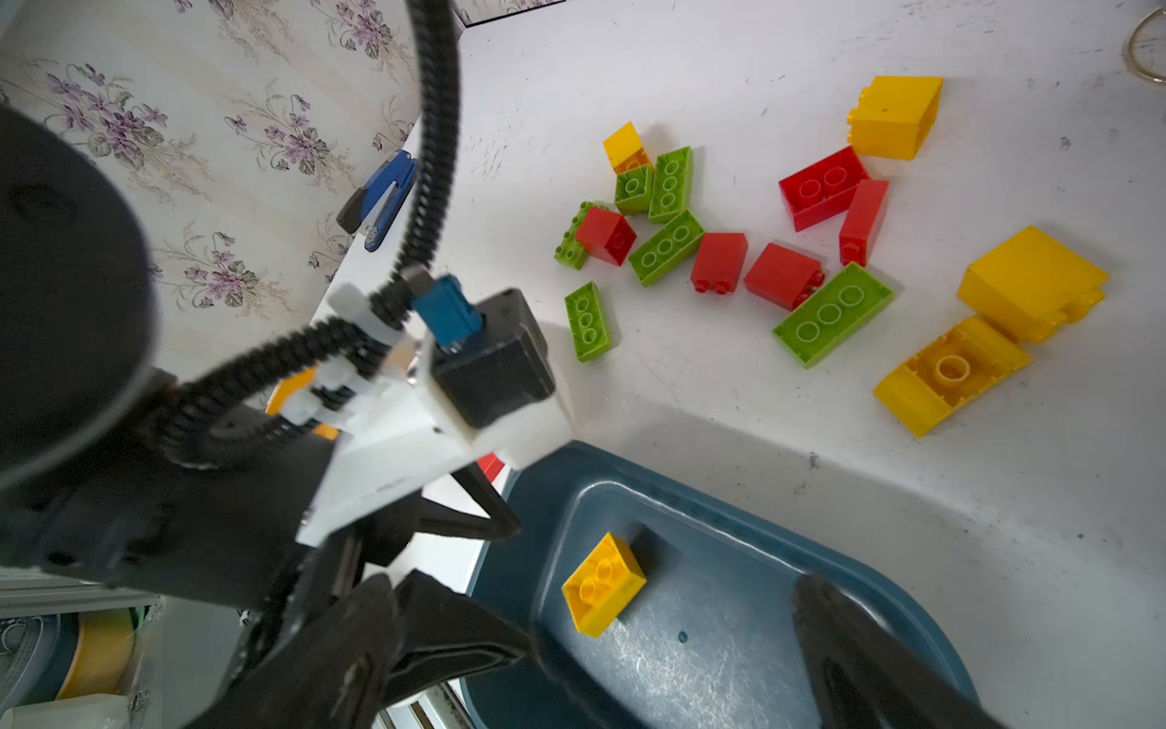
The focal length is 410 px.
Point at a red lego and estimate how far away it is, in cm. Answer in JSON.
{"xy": [815, 191], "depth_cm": 28.6}
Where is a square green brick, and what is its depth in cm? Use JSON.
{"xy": [832, 314], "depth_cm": 25.9}
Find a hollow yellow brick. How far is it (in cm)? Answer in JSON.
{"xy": [1030, 287], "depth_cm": 19.7}
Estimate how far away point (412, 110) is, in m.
0.77
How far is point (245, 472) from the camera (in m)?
0.13
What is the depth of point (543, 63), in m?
0.56
